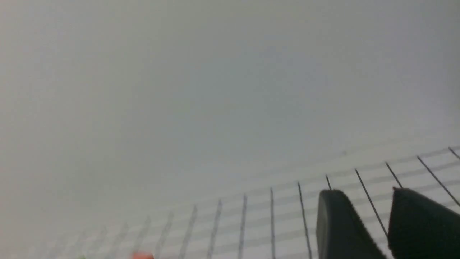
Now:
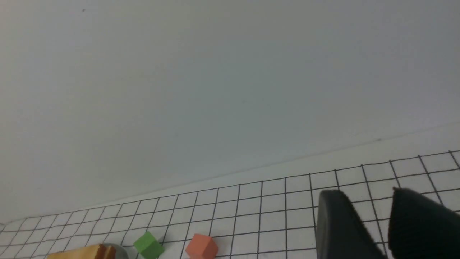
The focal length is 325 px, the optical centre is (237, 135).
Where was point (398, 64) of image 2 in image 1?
[355, 64]
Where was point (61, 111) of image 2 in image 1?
[10, 106]
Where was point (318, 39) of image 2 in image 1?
[274, 34]
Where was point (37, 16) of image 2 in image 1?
out of view
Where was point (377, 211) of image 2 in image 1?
hidden
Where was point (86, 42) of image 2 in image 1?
[45, 28]
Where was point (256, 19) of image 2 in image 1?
[213, 10]
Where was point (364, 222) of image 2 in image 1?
hidden
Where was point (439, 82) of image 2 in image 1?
[399, 85]
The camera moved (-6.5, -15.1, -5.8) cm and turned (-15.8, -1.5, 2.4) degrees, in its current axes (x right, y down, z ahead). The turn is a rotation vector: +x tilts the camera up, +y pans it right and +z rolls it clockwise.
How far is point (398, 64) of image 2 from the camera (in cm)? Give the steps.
Match in image 1: (355, 64)
Lens distortion: small
With the camera's turn undone = (355, 64) rotated by (15.8, 1.5, -2.4) degrees = (373, -46)
Shift in y = -46 - 64 = -110 px
Pixels from centre = -46 - 135 = -181 px
Depth = (focal length × move down - pixels from centre × move ahead) / shift = (325 × (-15.1) - (-181) × (-5.8)) / (-110) = (-4907.5 - 1049.8) / (-110) = -5957.3 / (-110) = 54.2 cm
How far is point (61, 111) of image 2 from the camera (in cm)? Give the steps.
Match in image 1: (10, 106)
Lens distortion: small
With the camera's turn undone = (10, 106) rotated by (15.8, 1.5, -2.4) degrees = (6, 23)
Shift in y = 23 - 111 = -88 px
Pixels from centre = 23 - 135 = -112 px
Depth = (focal length × move down - pixels from centre × move ahead) / shift = (325 × (-15.1) - (-112) × (-5.8)) / (-88) = (-4907.5 - 649.6) / (-88) = -5557.1 / (-88) = 63.1 cm
